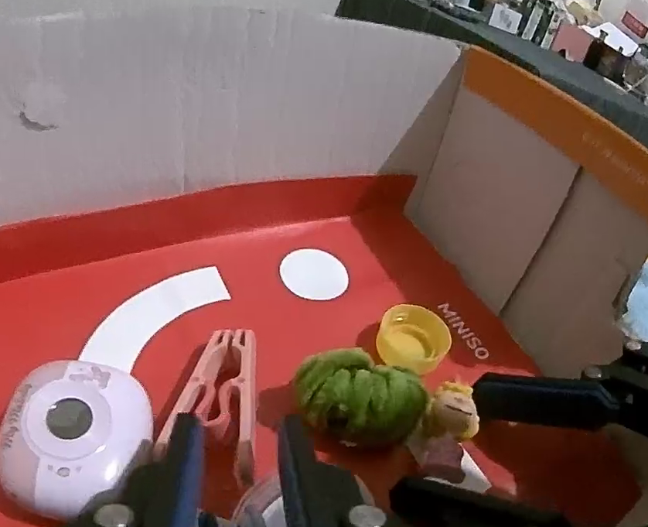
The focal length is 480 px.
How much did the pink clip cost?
Can't tell from the photo.
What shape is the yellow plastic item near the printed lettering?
It is round, like a shallow cup or cap.
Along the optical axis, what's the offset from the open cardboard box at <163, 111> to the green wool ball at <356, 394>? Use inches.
about -1.0 inches
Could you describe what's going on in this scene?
Black gripper fingers reach into an open cardboard box with a red bottom. Inside are several small items, including a pink clip, a fuzzy green object, a yellow cap, a small figurine and a rounded white and pink device. Other things can be seen on a dark surface beyond the box.
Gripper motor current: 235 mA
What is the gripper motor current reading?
235 mA
